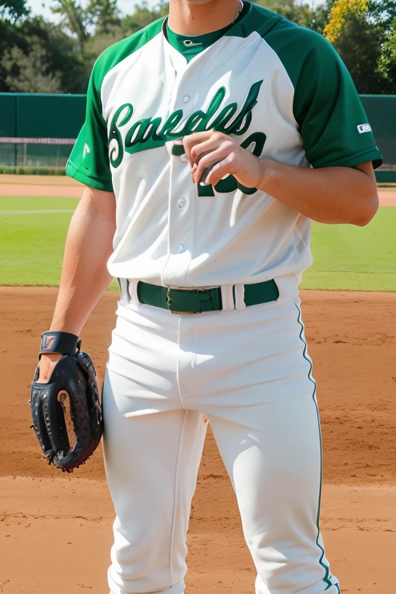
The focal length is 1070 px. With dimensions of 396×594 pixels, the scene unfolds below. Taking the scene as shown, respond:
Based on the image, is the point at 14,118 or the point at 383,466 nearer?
the point at 383,466

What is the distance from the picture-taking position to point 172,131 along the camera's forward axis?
224cm

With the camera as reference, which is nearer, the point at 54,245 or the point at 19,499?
the point at 19,499

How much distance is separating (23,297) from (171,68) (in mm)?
7515

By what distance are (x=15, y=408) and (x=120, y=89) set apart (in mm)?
3975

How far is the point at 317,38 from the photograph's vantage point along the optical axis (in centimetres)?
225

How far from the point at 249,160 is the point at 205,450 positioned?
3451 millimetres

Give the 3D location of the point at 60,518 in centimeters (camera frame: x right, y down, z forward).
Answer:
(-57, 91, 434)

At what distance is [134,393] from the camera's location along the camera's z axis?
2.28m

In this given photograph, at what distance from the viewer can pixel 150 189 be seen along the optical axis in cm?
229

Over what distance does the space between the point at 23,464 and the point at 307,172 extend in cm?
336

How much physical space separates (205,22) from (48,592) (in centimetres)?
212

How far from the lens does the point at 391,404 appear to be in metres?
6.26

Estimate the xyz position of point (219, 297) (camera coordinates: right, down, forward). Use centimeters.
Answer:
(4, 0, 219)

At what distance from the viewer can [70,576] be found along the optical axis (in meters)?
3.74

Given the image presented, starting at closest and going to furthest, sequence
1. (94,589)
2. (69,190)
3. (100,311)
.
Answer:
(94,589) → (100,311) → (69,190)

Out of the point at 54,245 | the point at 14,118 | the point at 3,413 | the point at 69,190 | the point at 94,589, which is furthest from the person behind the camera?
the point at 14,118

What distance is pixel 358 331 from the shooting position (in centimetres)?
833

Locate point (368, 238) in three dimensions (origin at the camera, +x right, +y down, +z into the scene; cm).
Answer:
(244, -83, 1537)

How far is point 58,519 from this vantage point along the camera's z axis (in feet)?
14.2

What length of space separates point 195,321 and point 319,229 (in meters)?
14.2

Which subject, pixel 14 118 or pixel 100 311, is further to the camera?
pixel 14 118

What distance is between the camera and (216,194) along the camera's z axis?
2203 mm
